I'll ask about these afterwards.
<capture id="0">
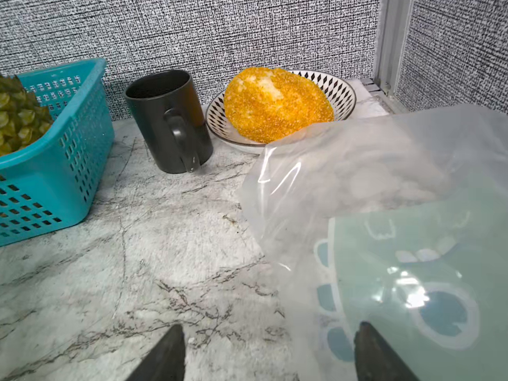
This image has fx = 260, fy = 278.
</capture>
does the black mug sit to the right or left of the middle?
left
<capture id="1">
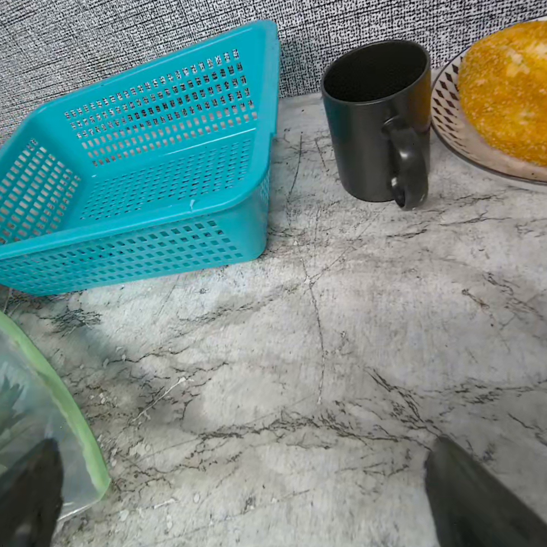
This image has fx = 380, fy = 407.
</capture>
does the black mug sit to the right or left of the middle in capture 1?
right
